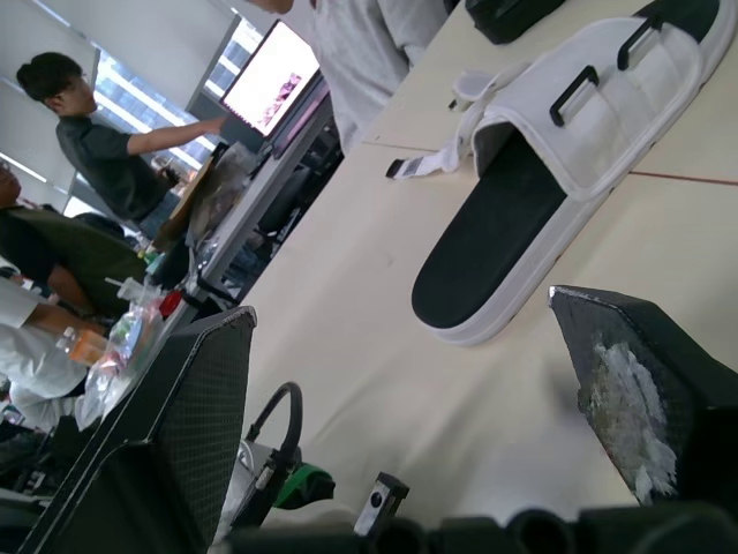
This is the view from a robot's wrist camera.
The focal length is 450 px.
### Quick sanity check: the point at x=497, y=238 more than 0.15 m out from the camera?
Yes.

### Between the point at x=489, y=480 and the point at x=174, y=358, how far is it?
18.8 cm.

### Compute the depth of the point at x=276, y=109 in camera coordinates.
150.7 cm.

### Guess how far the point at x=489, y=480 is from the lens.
21.5 cm.

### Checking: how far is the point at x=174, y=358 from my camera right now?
7.2 cm.

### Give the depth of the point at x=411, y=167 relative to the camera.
48.2 cm.

